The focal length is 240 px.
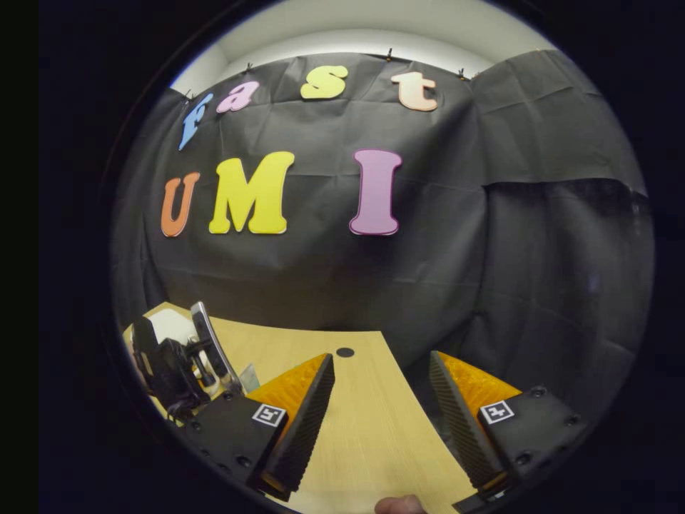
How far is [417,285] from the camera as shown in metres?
0.797

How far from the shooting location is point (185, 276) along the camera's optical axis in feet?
2.614

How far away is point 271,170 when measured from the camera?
75.3cm

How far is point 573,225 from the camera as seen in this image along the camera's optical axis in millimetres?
429

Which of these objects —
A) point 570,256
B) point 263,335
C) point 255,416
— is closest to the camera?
point 255,416

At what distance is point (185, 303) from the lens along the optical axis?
80.4cm

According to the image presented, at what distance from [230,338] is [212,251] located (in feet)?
1.171

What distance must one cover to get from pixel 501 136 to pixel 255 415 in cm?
109.6

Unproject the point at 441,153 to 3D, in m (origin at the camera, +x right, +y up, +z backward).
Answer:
(0.365, 0.471, -0.779)

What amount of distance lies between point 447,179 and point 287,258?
666mm

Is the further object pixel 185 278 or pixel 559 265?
pixel 185 278

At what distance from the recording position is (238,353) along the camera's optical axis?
1.934ft

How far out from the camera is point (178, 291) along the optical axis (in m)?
0.796

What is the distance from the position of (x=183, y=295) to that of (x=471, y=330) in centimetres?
123.6

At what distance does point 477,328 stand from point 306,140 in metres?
1.081

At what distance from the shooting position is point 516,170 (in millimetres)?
630

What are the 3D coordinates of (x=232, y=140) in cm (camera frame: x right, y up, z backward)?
(-47.4, 55.4, -78.8)

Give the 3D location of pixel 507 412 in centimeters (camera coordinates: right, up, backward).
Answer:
(5.8, -6.3, -4.9)

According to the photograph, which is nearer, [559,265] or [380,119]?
[559,265]

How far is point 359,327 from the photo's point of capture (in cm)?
79.8

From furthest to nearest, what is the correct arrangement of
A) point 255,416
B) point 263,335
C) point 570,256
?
point 263,335 > point 570,256 > point 255,416

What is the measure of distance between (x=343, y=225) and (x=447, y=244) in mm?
394
